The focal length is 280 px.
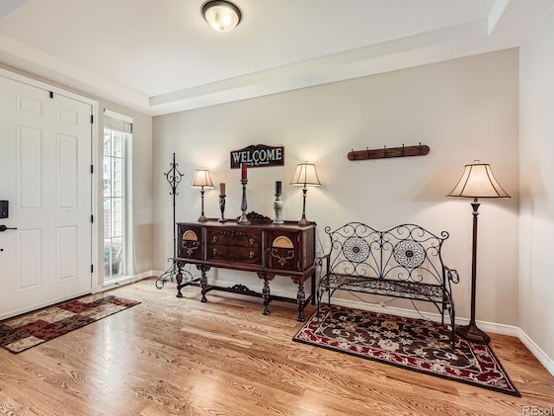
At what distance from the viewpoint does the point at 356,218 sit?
10.0 feet

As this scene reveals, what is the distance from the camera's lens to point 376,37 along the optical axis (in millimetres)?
2547

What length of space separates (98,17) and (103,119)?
1.63 metres

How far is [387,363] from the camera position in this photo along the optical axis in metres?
2.05

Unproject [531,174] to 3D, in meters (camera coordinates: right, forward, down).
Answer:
(2.03, 2.27, -0.27)

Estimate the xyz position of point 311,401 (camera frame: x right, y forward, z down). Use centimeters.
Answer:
(20, 166, 115)

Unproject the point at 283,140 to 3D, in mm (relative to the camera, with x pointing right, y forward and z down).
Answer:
(80, 3409, -821)

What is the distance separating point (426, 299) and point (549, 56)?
1992 mm

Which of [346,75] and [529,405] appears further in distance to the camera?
[346,75]

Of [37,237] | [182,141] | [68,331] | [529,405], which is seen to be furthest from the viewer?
[182,141]

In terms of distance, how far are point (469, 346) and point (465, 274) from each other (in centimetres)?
65

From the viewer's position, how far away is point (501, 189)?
230 centimetres

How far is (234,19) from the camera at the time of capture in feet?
7.26

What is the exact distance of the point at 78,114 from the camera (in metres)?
3.30

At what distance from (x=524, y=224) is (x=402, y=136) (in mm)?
1273

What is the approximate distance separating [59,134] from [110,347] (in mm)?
2416

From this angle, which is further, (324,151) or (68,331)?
(324,151)

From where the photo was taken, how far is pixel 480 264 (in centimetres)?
261

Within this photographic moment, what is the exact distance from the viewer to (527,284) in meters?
2.34

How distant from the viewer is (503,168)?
99.3 inches

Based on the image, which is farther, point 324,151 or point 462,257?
point 324,151

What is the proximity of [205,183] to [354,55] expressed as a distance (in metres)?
2.22

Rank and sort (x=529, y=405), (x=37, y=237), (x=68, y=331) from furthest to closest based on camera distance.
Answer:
(x=37, y=237) > (x=68, y=331) > (x=529, y=405)
